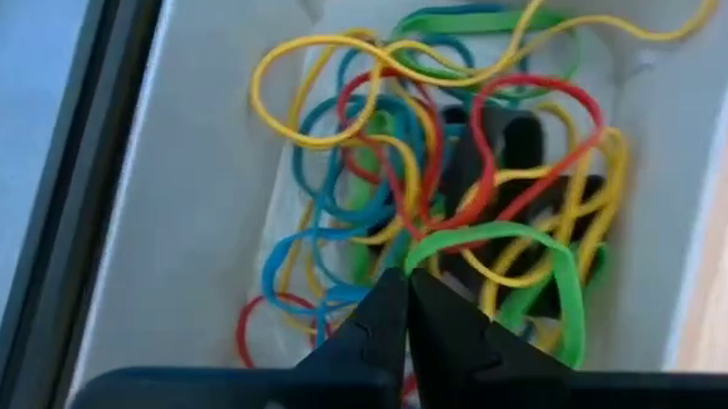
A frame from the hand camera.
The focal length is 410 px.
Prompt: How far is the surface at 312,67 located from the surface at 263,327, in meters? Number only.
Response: 0.106

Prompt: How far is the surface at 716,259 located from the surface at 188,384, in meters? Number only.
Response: 0.186

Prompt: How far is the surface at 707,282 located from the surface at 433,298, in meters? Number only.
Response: 0.131

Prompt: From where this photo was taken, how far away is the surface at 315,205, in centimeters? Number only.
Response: 15.4

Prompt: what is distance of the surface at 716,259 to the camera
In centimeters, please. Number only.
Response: 14.9

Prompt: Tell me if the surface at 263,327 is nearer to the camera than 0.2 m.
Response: yes

